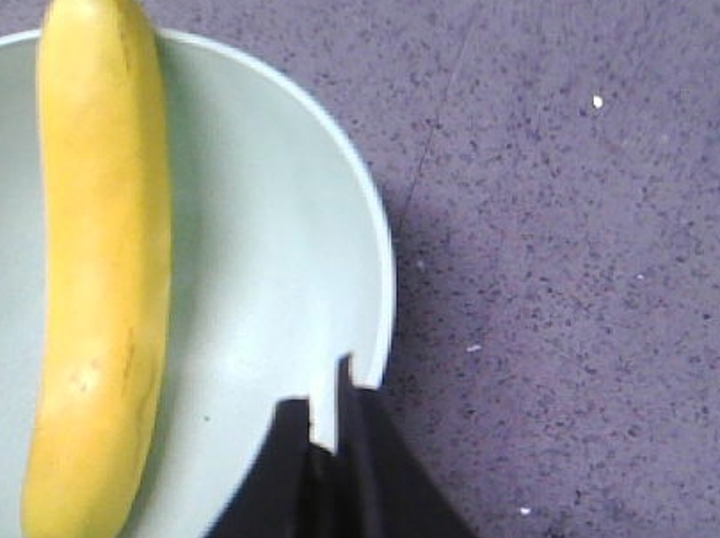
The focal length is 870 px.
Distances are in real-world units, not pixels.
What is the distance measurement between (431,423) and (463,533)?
0.797 ft

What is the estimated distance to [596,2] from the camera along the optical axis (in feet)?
1.37

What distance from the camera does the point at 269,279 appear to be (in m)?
0.32

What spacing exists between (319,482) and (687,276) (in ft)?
0.94

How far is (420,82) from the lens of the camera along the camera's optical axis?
399 millimetres

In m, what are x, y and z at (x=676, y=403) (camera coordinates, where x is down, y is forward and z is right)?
(0.048, 0.324, 0.113)

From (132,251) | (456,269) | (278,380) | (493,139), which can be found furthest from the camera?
(493,139)

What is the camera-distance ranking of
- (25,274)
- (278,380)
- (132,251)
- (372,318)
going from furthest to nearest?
1. (25,274)
2. (278,380)
3. (132,251)
4. (372,318)

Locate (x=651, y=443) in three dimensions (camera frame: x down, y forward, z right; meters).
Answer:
(0.060, 0.317, 0.101)

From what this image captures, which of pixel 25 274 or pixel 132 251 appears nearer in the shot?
pixel 132 251

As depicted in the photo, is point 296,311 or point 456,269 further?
point 456,269

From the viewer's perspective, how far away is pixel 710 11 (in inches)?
16.26

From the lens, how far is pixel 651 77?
0.40 metres

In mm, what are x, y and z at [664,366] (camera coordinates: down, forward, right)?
(35, 331, 111)

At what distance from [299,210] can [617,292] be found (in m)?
0.13

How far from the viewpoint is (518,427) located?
32.1 cm

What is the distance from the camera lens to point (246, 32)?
416 millimetres

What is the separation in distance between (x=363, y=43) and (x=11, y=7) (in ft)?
0.59

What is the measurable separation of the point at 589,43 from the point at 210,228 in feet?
0.66

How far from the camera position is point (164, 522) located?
11.20 inches

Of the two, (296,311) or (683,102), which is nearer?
(296,311)

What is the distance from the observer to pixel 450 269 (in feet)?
1.16

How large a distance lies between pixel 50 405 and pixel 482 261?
0.17m
